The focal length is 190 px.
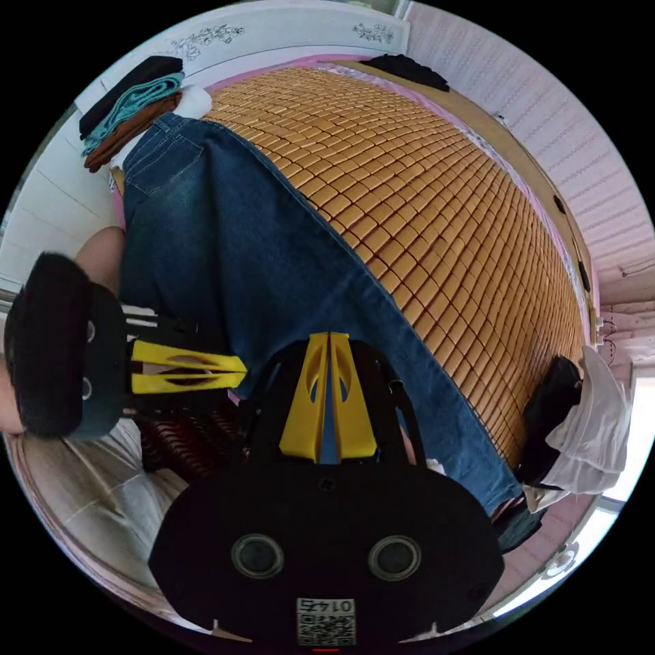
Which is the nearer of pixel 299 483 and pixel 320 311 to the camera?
pixel 299 483

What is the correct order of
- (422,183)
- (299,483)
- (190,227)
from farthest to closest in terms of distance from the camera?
(422,183), (190,227), (299,483)

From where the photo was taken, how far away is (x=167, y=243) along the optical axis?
0.594ft

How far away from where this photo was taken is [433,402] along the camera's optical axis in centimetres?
21.8

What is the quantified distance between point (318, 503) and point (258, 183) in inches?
11.80

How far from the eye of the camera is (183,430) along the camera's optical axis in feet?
1.068

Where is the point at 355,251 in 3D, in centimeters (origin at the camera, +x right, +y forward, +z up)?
(3.9, 22.9, 10.4)

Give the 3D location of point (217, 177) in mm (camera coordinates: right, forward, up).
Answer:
(-148, 186, 214)

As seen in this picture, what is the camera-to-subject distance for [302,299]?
0.211 m

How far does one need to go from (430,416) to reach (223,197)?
0.391 m

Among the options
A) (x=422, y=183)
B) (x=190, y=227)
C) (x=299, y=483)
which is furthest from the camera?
(x=422, y=183)

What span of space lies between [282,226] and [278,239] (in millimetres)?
19

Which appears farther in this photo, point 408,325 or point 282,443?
point 408,325

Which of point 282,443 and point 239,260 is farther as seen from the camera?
point 239,260

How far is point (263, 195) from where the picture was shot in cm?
20.1

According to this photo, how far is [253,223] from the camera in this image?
0.200 m

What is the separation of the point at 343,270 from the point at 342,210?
0.102 metres

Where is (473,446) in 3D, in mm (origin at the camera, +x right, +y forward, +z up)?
(236, 220, -180)

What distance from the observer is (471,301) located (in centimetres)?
24.5

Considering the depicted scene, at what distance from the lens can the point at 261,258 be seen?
0.670 feet

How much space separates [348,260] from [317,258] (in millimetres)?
35

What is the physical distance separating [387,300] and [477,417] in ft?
0.765

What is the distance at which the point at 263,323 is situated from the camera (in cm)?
21.0
